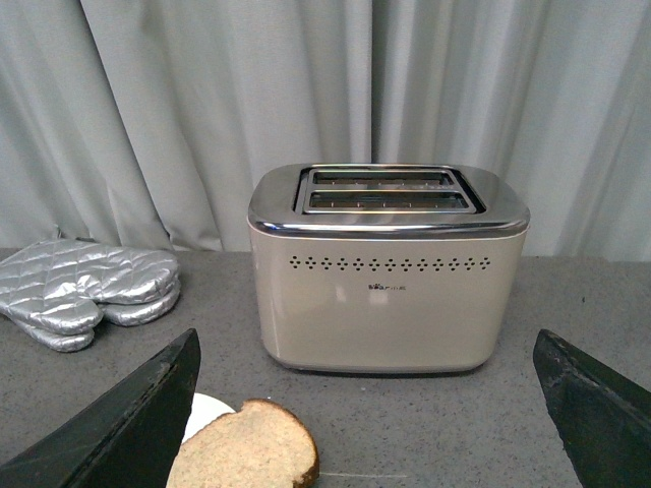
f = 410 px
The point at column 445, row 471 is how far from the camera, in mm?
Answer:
Around 336 mm.
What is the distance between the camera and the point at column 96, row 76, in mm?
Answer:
Around 490 mm.
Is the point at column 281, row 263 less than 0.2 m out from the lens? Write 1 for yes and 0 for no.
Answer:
0
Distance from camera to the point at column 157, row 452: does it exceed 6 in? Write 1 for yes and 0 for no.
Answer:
0
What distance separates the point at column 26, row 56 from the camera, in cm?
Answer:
Around 48.9 cm.
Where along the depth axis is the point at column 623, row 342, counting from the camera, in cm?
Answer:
Around 46.3 cm.
